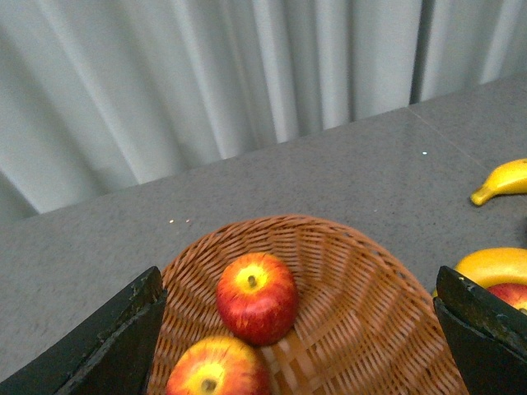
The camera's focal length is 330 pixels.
<question>Is the pixel column number of the red apple @ 513,294 lower than that of the image's centre column?
A: yes
B: no</question>
<answer>B</answer>
<question>If the camera swivels sideways, in which direction, right or left, is the banana @ 507,178 lost before it is ever centred?
A: left
B: right</question>
<answer>A</answer>
<question>Comparing closeness to the camera, which of these claims is a mistake: the red apple @ 513,294 is nearer or the banana @ 507,178 is nearer?
A: the red apple is nearer
B: the banana is nearer</question>
<answer>B</answer>
<question>If a tool sits on the right side of the banana @ 507,178 in the camera's view and pushes it sideways, will the banana @ 507,178 move away from the gripper?
A: yes
B: no</question>
<answer>B</answer>
<question>With respect to the red apple @ 513,294, does a rightward slide of the gripper in the camera image move it away from it or toward it?
A: toward it
B: away from it</question>
<answer>A</answer>
